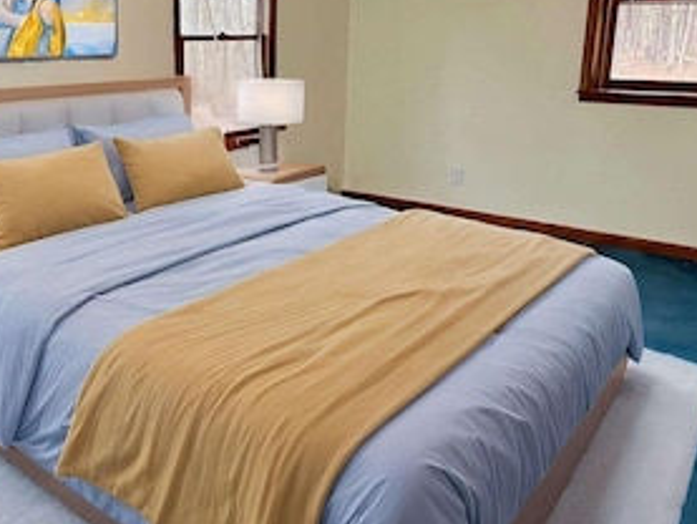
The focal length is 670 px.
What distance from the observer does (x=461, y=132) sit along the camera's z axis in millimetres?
5359

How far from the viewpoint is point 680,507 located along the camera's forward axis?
2529 mm

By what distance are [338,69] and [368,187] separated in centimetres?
105

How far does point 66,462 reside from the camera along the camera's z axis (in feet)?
5.79

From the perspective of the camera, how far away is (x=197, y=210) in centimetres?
296

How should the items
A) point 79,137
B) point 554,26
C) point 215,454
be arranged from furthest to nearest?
point 554,26 → point 79,137 → point 215,454

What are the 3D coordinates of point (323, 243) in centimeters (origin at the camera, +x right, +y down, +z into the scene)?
(-12, -9, 274)

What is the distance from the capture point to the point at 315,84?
527 centimetres

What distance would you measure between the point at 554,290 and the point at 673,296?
2.10 meters

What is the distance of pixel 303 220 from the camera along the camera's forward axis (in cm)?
299

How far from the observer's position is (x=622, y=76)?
481 centimetres

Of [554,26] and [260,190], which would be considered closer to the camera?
[260,190]

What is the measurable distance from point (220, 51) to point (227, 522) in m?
3.45

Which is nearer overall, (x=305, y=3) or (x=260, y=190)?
(x=260, y=190)

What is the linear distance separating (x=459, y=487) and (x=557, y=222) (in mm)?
3965

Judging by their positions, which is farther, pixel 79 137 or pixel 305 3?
pixel 305 3

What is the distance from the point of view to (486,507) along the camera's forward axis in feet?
5.33

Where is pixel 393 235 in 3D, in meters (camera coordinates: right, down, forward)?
(0.15, -0.12, 2.84)

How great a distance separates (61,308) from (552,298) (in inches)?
61.9

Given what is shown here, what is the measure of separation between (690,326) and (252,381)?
9.74 ft

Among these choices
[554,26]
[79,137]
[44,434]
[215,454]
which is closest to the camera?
[215,454]

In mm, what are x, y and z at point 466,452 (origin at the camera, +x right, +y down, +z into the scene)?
(226, 389, 1596)

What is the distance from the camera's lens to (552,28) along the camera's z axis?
482 centimetres
